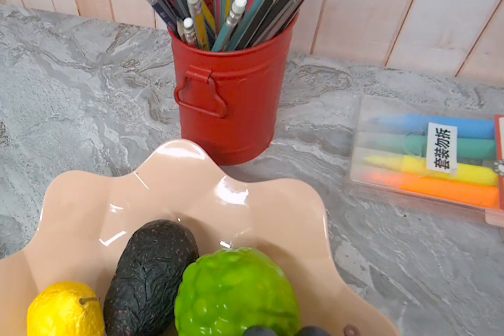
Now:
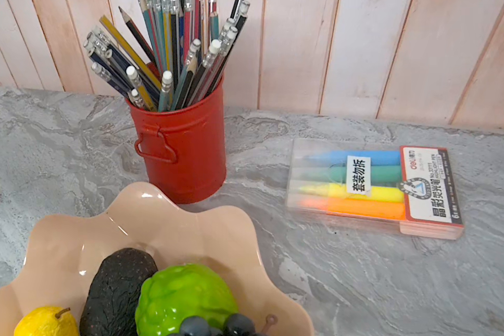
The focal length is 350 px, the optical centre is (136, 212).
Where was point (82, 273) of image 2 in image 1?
[105, 243]
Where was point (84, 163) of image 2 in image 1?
[104, 106]
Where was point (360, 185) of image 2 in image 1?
[444, 161]
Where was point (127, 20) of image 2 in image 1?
out of view
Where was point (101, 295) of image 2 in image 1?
[132, 276]
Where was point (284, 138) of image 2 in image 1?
[345, 94]
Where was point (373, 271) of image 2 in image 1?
[449, 267]
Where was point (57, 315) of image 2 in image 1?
[82, 301]
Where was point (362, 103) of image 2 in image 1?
[442, 56]
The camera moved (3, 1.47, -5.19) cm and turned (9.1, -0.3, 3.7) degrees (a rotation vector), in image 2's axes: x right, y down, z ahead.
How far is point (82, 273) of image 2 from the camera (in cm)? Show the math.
Same point in image 1: (105, 243)
Lens distortion: small
With the camera's turn undone = (105, 243) rotated by (-9.1, 0.3, -3.7) degrees = (110, 302)
Disparity in y = 302 - 273 = 29 px
Pixels from centre = 302 - 212 = 90 px
Depth = (focal length · move down - pixels from centre · move ahead) / disparity = (350 · 1.47 - 90 · (-5.19)) / 29 = (514.5 - (-467.1)) / 29 = 981.6 / 29 = 33.8 cm
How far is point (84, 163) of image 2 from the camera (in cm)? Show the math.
Same point in image 1: (104, 106)
Lens distortion: small, but non-square pixels can throw off triangulation
Depth by eye ≈ 47.7 cm
